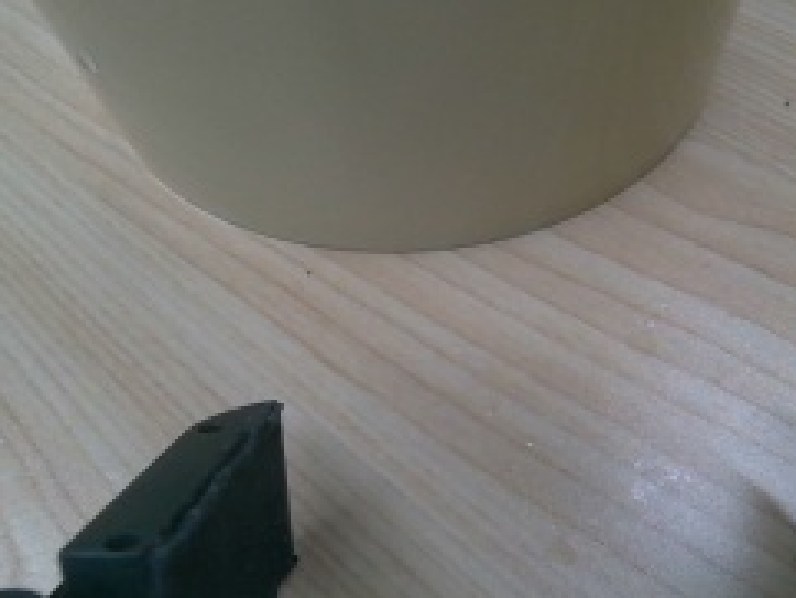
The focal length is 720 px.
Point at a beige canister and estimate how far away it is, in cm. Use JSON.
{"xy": [371, 120], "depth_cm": 10.5}
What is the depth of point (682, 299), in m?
0.126
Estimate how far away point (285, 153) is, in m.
0.112
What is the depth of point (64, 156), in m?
0.145
